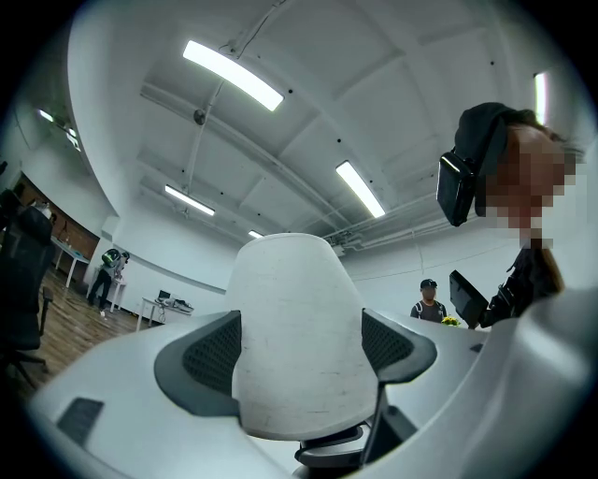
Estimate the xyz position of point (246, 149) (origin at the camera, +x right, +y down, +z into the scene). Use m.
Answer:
(-0.852, -1.448, 1.884)

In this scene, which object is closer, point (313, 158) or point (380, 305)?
point (313, 158)

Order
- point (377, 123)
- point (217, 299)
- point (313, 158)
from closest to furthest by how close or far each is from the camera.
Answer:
point (377, 123)
point (313, 158)
point (217, 299)

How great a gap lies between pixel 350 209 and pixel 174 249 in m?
4.598

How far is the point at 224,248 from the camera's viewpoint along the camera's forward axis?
4034mm

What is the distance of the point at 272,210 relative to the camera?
321.5 centimetres

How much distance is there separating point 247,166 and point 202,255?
284.2 cm

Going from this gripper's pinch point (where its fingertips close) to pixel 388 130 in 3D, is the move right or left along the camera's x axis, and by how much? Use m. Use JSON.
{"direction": "right", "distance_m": 1.166}

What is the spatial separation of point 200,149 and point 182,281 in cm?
322.7

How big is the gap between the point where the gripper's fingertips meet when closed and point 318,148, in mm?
2277

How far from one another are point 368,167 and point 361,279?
2.808m

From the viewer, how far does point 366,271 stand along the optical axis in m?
3.572

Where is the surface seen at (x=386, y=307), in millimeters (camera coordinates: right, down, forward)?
(2001, 1532, 2842)

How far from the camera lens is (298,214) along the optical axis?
3.215 metres

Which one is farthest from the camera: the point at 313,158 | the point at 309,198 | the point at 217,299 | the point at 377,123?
the point at 217,299

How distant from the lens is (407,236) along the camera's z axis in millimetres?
2685

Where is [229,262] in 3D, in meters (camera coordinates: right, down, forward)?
(-2.193, 0.625, 4.030)

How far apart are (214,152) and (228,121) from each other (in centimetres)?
69.7

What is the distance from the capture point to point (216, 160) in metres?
2.162

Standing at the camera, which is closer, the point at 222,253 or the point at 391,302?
the point at 391,302

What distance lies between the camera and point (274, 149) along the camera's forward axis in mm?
1913

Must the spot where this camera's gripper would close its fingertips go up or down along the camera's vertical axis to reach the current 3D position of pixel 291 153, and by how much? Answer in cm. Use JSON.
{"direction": "up", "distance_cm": 143.5}

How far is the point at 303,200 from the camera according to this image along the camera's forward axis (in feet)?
8.706

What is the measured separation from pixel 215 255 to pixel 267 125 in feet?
11.909

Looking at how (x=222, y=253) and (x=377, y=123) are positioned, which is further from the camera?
(x=222, y=253)

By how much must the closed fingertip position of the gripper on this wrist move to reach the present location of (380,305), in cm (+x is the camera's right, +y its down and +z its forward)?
(190.7, 147.0, 285.0)

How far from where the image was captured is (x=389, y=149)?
1662mm
